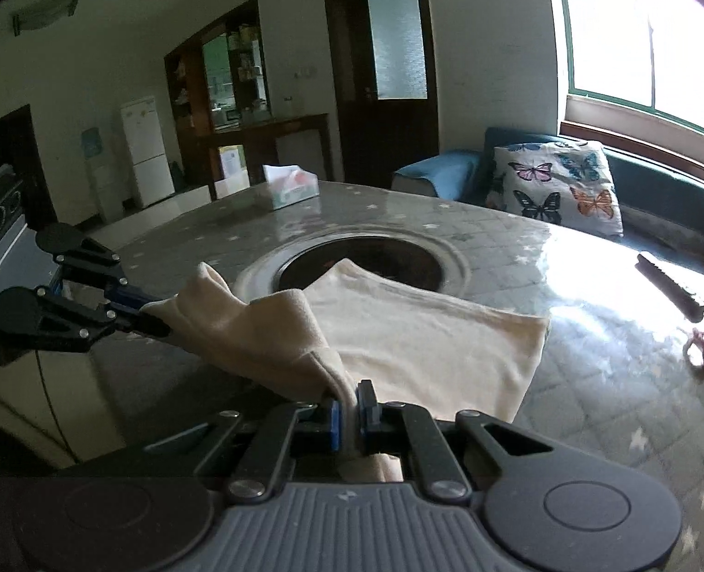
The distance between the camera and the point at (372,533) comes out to 0.044 meters.
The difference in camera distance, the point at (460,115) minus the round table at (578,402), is 1.650 meters.
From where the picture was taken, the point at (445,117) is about 1.965 meters away.
